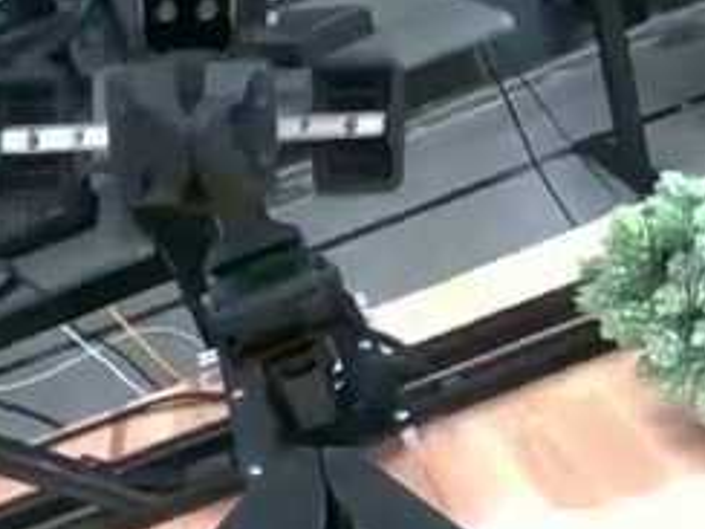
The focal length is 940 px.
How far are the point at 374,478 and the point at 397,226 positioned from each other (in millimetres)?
2890

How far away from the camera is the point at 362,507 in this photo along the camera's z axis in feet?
0.285

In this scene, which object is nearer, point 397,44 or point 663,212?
point 663,212

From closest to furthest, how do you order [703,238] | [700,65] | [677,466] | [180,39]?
1. [180,39]
2. [703,238]
3. [677,466]
4. [700,65]

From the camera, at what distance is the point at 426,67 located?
0.964 metres

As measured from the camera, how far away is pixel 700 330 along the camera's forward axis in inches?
19.46

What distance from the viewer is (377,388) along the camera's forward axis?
65.2cm

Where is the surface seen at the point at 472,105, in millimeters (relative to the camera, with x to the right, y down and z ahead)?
(445, -602, 3706)

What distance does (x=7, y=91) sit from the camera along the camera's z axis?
410 mm

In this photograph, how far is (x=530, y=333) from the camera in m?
0.688

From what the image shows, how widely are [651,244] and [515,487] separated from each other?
16.2 cm

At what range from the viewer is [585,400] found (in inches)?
24.62

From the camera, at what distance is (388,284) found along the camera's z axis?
264.5cm

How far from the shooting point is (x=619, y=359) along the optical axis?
2.142 ft

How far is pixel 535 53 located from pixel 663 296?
129.51 inches

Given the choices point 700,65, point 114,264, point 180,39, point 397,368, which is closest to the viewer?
point 180,39

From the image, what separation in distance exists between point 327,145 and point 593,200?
2.420 m

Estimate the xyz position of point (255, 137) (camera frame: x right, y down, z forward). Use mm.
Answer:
(-43, -55, 413)

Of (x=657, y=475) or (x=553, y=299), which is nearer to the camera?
(x=657, y=475)

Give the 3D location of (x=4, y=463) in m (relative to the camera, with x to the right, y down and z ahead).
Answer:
(-0.235, 0.134, 0.602)

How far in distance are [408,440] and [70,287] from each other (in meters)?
0.459

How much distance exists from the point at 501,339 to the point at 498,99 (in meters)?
3.089

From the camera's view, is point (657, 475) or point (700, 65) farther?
point (700, 65)
